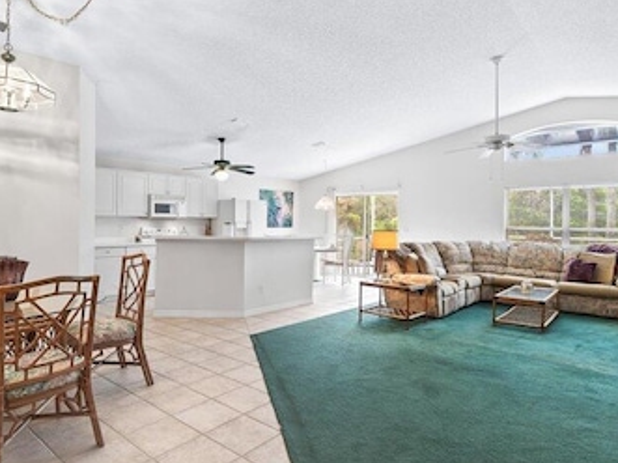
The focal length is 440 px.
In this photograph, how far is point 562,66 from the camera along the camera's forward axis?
545cm

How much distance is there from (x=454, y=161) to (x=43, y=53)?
269 inches

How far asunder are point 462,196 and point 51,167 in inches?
267

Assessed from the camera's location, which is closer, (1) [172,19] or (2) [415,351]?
(1) [172,19]

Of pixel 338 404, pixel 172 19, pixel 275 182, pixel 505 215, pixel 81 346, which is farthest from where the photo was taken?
pixel 275 182

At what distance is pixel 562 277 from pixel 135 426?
20.3 feet

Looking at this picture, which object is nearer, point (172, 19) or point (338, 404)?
point (338, 404)

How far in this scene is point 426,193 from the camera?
8.72 m

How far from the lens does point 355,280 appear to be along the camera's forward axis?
8.96 meters

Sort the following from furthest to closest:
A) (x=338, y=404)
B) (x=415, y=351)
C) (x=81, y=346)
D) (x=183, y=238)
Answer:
(x=183, y=238)
(x=415, y=351)
(x=338, y=404)
(x=81, y=346)

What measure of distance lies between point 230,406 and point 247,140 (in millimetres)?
4932

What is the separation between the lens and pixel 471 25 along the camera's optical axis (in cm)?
422

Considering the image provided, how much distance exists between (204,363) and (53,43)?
308 centimetres

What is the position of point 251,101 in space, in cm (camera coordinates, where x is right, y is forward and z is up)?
(-75, 540, 163)

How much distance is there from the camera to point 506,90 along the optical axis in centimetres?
629

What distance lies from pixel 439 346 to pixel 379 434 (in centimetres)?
202

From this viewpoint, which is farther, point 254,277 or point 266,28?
point 254,277

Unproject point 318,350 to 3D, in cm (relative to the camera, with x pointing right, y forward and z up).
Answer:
(7, 417, -111)

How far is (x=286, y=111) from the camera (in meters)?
5.88

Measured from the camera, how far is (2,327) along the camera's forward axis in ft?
6.19

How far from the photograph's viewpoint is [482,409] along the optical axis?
2.97 metres

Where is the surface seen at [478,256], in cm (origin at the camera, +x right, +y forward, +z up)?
(274, 743, -40)

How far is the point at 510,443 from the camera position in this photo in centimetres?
254
